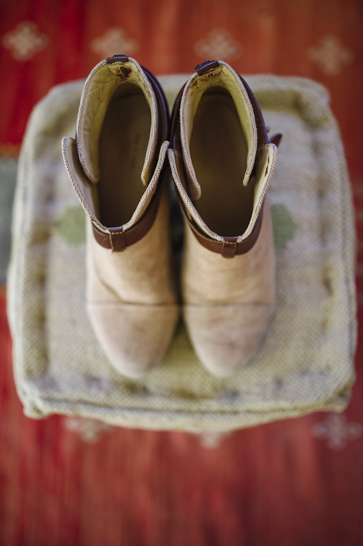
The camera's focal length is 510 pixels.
Question: How far is the cream suede boot seen at column 125, row 212 from me, looking through this camera?
Answer: It's 39.6 centimetres away.

Question: How long is the cream suede boot seen at column 125, row 212 from one end to the other?
Answer: around 25.0 centimetres

